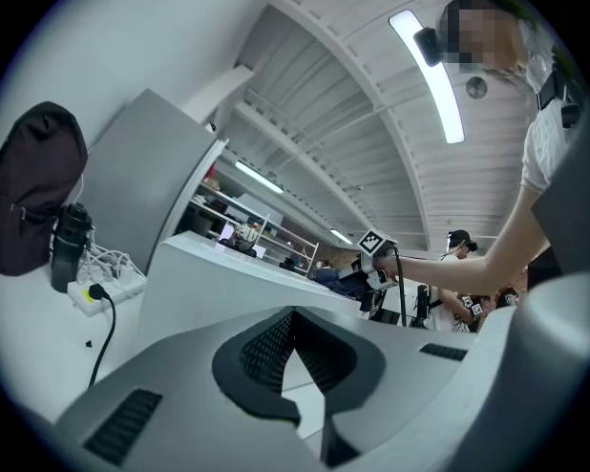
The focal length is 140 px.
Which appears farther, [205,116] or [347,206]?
[347,206]

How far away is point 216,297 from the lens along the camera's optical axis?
0.156 meters

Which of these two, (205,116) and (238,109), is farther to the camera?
(238,109)

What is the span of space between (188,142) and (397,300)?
3677mm

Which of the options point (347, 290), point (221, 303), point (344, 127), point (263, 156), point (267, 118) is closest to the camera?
point (221, 303)

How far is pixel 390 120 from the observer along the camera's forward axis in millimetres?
1114

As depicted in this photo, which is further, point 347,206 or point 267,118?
point 347,206

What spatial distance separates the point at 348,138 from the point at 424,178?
1380 millimetres

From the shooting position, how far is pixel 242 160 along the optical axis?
3255mm

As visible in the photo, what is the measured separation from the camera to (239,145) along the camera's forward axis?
2.761 m

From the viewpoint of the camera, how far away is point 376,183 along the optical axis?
243.9cm

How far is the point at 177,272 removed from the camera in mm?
131

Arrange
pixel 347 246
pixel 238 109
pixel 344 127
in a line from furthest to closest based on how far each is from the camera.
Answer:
pixel 347 246 > pixel 238 109 > pixel 344 127

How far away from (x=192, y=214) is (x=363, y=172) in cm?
331.3

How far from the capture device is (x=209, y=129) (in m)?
0.712

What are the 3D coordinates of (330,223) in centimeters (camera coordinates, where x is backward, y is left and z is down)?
(-463.0, -117.2, -42.3)

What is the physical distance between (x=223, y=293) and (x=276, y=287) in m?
0.073

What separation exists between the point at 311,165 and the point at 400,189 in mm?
1729

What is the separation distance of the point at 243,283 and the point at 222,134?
3529mm

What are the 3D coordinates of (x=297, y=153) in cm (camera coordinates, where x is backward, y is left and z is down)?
(-227.9, -4.0, -142.4)

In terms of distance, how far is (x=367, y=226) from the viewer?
3835 millimetres

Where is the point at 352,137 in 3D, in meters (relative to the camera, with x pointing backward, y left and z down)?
(-1.736, -0.824, -1.412)

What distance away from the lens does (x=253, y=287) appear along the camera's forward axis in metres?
0.182
